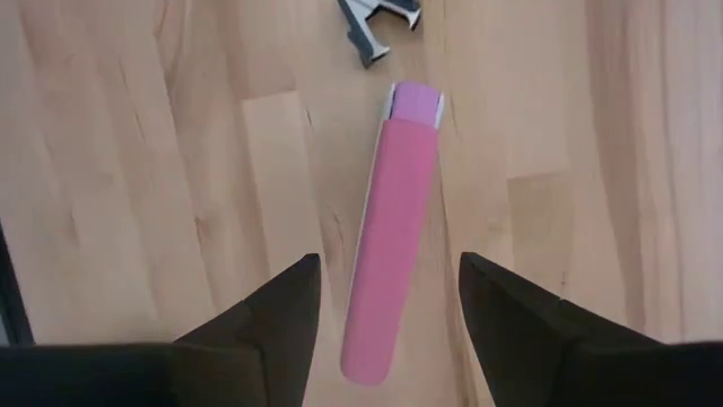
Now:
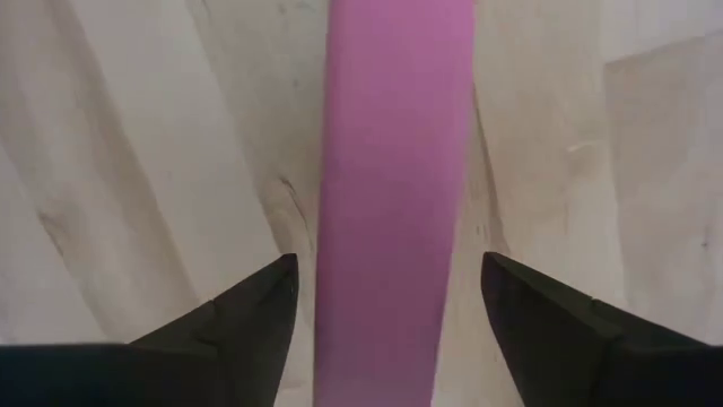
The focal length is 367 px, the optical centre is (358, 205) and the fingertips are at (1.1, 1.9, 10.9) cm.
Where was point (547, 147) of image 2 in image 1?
[477, 218]
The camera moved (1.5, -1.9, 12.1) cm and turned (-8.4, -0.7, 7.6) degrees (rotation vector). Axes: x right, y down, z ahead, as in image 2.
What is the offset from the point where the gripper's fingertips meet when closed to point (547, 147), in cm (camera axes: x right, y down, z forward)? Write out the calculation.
Same point in image 1: (477, 218)
Lens distortion: small
Corrected for the turn = (477, 218) rotated by (8.4, 0.7, -7.6) degrees = (480, 148)
Shift in x = 480 − 547 = -67 px
Pixels from centre = 480 − 358 = 122 px
Depth = (focal length × move right − pixels from centre × move ahead) ÷ shift = (367 × 1.5 − 122 × 12.1) ÷ (-67) = (550.5 − 1476.2) ÷ (-67) = -925.7 ÷ (-67) = 13.8 cm
Right of the camera = (x − centre x) × depth ÷ focal length = (547 − 358) × 13.8 ÷ 367 = 7.1 cm
Down from the camera = (y − centre y) × depth ÷ focal length = (147 − 205) × 13.8 ÷ 367 = -2.2 cm
Offset = (right, down, depth) − fingertips = (7.1, -2.2, 13.8) − (1.1, 1.9, 10.9) = (6.0, -4.1, 2.9) cm
Between the fingers? no
